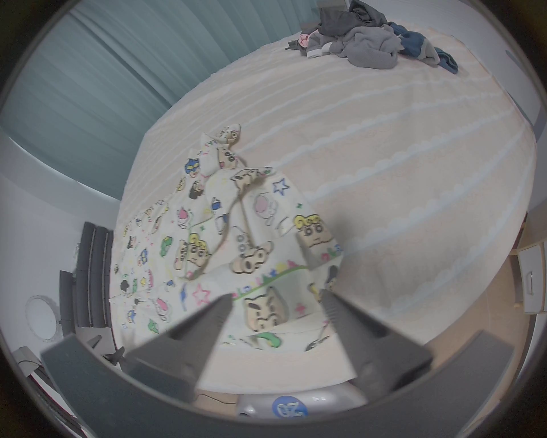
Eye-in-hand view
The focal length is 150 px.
Looking at the surface at (280, 86) and the surface at (239, 184), what sits nearer the lens is the surface at (239, 184).
Along the camera's viewing axis, the surface at (359, 152) is 17.6 cm out.
From where the picture was taken, the surface at (361, 278) is about 13.3 cm away.
Between the surface at (209, 259) and the surface at (155, 262), the one that comes first in depth is the surface at (209, 259).
